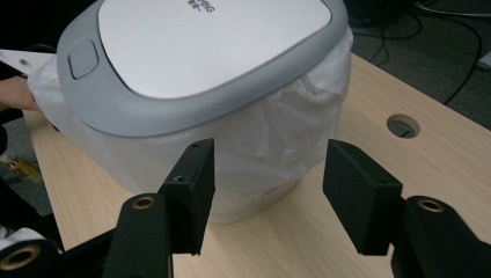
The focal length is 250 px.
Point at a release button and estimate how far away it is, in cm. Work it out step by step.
Location: (82, 55)
Opposite edges: (69, 63), (96, 54)
Apparent size = sqrt((96 - 69)^2 + (63 - 54)^2) = 28 px
Physical size: about 2.1 cm
Distance = focal length * physical size / apparent size = 250 * 2.1 / 28 = 18.8 cm
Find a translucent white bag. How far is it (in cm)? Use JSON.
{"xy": [271, 136], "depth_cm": 16.5}
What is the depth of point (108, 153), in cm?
17.5
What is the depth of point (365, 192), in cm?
7.4
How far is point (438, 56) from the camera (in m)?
1.362
